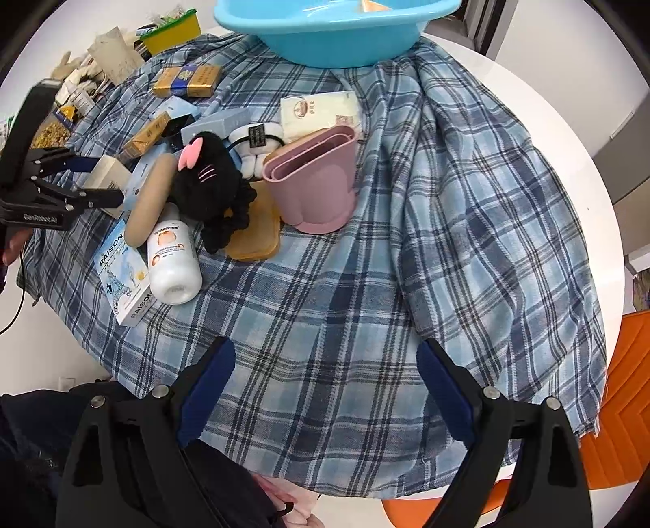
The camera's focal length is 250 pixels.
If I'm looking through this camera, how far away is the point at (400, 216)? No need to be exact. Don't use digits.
one hundred fifty-nine millimetres

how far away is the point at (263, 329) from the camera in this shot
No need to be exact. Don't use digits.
one hundred fifty-five millimetres

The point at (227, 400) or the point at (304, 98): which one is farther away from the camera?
the point at (304, 98)

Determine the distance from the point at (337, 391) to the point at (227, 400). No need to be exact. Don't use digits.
seventy-four millimetres

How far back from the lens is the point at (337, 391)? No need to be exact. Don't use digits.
one hundred forty-one millimetres

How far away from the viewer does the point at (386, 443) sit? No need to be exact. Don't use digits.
one hundred twenty-nine millimetres

